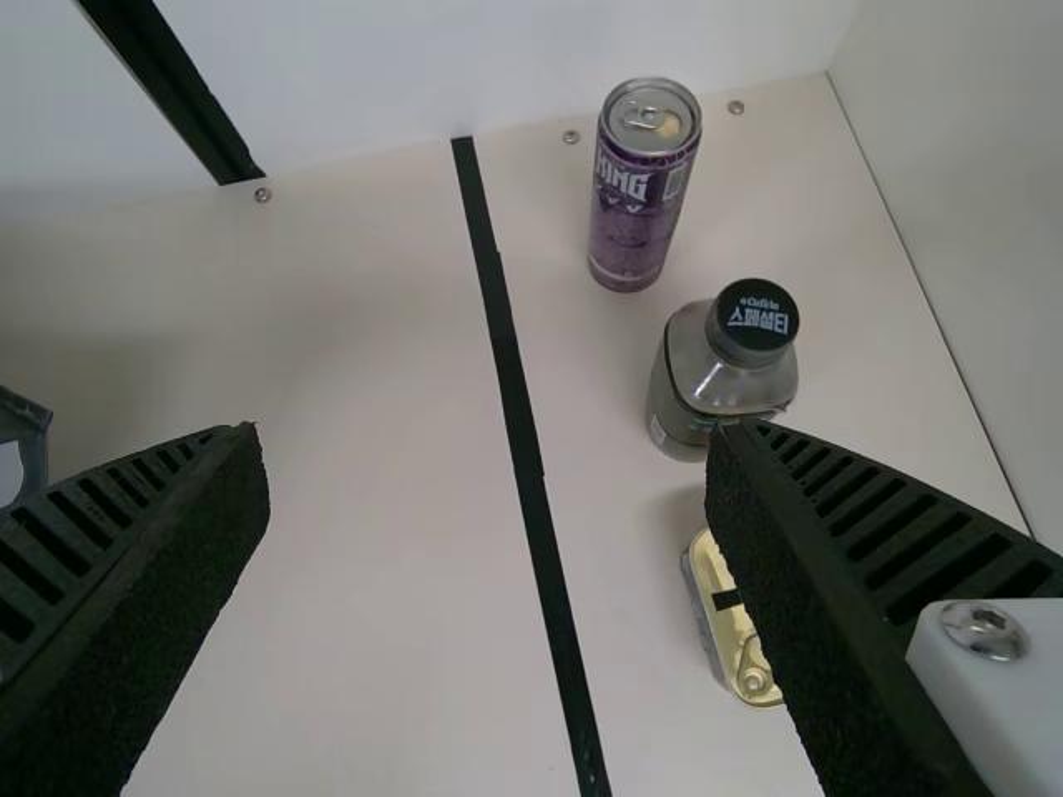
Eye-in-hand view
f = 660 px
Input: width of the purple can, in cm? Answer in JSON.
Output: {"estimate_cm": 5.3}
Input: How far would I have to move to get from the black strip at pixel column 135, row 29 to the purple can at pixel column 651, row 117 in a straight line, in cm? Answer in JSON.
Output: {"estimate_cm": 32.2}
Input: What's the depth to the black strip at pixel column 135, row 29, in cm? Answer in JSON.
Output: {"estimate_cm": 39.8}
